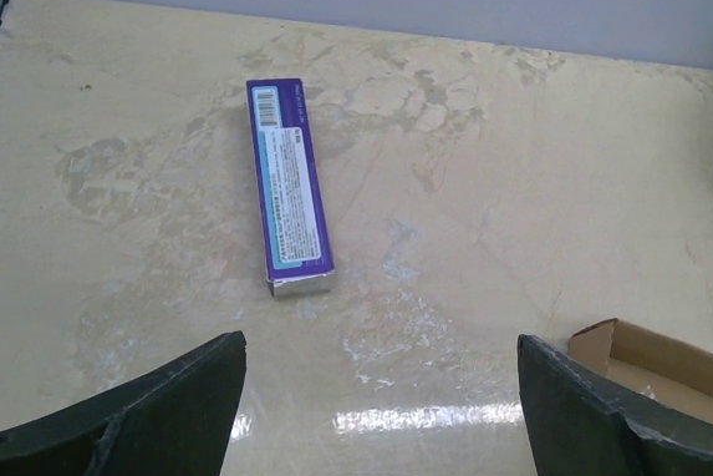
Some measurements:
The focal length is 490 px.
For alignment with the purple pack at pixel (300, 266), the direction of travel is left.
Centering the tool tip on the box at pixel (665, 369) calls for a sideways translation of 9.1 inches right.
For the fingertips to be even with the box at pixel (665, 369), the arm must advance 4.9 inches.
